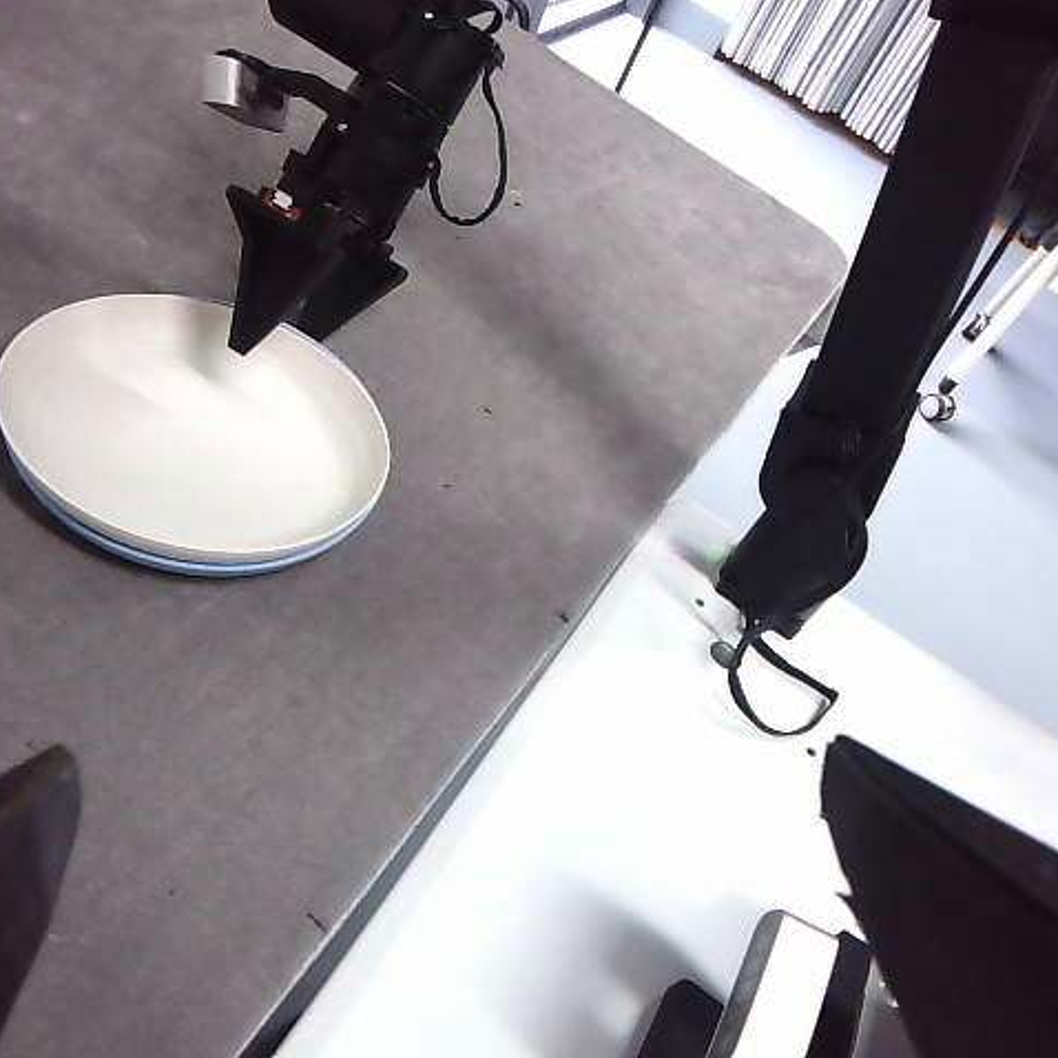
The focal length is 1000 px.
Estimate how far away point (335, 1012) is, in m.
0.399
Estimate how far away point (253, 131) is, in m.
0.778
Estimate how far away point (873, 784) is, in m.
0.105
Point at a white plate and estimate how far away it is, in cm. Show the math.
Position in the image: (195, 450)
Endpoints: (0, 426), (385, 435)
Apparent span = √((385 − 0)² + (435 − 426)²) = 385 px
Physical span ≈ 20.0 cm
Depth = focal length × physical span ÷ apparent span = 1000 × 20.0 ÷ 385 = 51.9 cm
